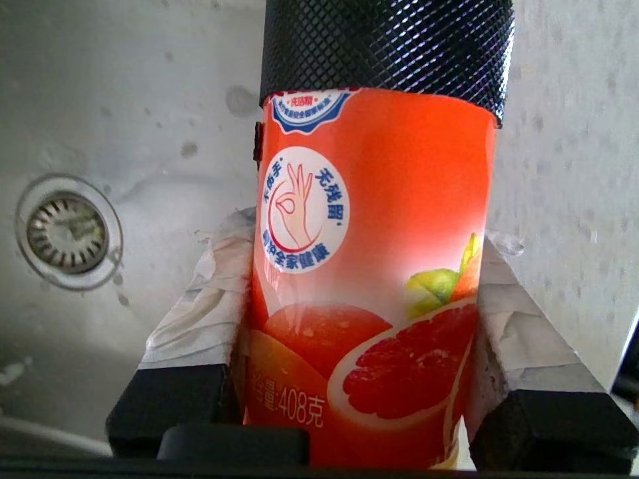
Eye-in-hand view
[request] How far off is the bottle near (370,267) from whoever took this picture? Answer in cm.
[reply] about 8.9 cm
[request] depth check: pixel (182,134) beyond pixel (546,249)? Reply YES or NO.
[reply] YES
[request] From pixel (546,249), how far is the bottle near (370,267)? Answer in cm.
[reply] about 11.1 cm
